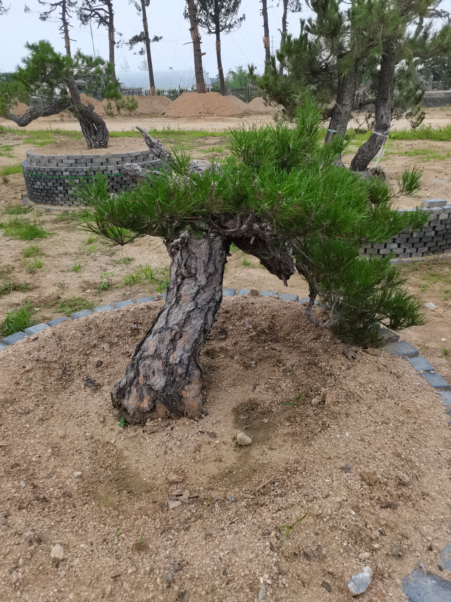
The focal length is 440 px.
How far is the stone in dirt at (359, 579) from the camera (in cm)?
151.4
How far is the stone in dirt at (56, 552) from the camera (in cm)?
165.8
